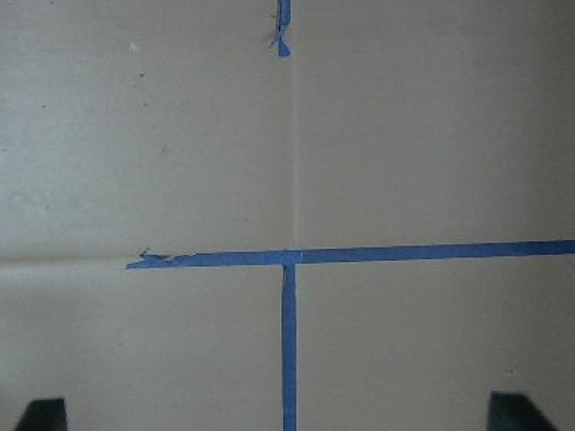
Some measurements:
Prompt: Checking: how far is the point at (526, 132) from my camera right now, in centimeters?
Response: 46.6 centimeters

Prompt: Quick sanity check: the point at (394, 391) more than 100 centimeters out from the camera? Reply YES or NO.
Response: NO

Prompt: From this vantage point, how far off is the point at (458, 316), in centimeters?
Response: 51.0 centimeters

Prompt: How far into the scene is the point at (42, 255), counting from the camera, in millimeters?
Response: 472 millimeters

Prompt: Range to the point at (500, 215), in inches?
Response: 19.1 inches

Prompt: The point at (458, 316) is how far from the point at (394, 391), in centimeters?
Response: 7.4 centimeters

